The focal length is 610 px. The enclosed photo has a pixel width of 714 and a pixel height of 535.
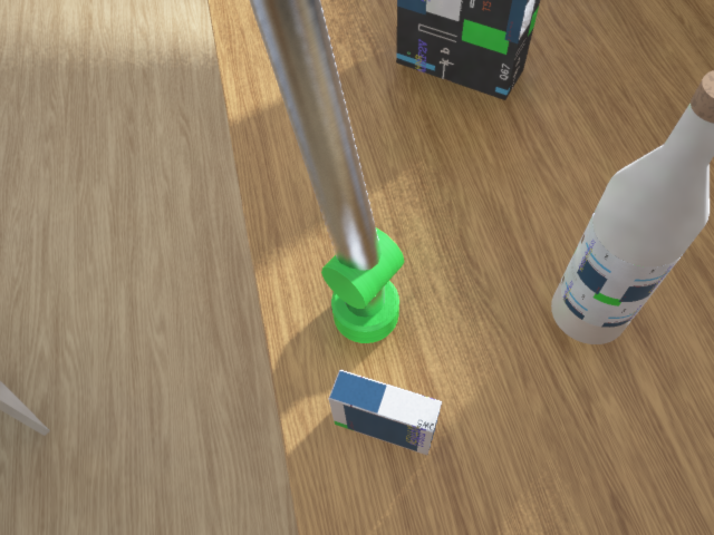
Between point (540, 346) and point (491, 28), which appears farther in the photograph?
point (491, 28)

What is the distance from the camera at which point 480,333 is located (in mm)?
624

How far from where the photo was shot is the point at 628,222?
45.9 centimetres

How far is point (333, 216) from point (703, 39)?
0.66 m

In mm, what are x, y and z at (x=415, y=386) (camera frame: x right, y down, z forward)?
(57, 116, 598)

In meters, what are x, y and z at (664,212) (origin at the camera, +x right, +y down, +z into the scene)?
(0.221, -0.040, 0.441)

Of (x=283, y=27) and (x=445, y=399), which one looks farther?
(x=445, y=399)

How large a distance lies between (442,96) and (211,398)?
846mm

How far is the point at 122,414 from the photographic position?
4.323 ft

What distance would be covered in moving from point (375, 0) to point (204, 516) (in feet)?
3.24

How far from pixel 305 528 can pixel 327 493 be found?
1.38 inches

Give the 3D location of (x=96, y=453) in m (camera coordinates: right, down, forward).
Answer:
(-0.542, 0.386, 1.276)

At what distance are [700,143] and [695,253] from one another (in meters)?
0.31

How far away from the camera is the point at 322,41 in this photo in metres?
0.37

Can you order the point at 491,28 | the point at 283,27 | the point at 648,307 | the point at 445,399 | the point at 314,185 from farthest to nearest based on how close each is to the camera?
the point at 491,28, the point at 648,307, the point at 445,399, the point at 314,185, the point at 283,27

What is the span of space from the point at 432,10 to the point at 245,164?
29.2 cm

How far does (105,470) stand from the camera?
1.26 meters

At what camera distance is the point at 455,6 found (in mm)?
718

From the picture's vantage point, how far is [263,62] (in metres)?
0.85

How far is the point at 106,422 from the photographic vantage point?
1.31m

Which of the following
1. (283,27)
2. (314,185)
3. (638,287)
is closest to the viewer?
(283,27)

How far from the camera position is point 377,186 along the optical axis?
0.73 meters

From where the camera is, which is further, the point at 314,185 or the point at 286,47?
the point at 314,185
